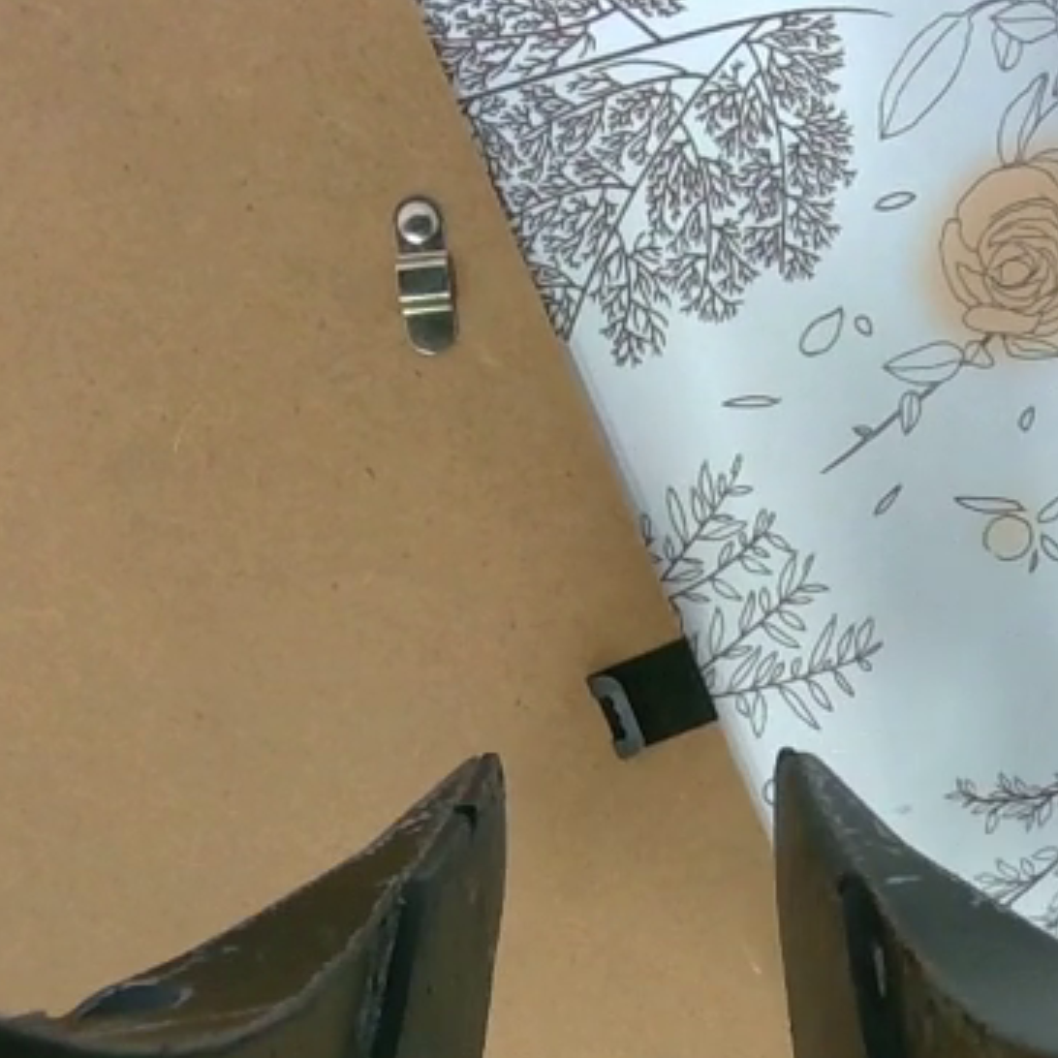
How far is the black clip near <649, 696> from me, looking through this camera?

Approximately 18.6 cm.

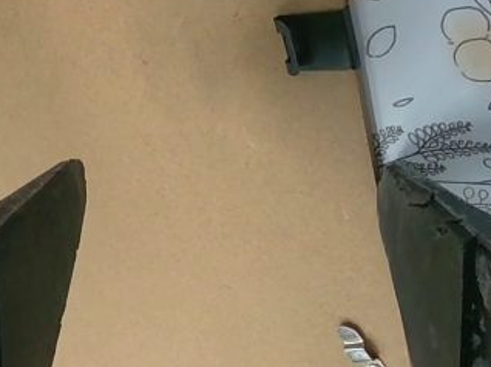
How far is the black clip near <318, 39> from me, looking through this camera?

Approximately 14.3 cm.

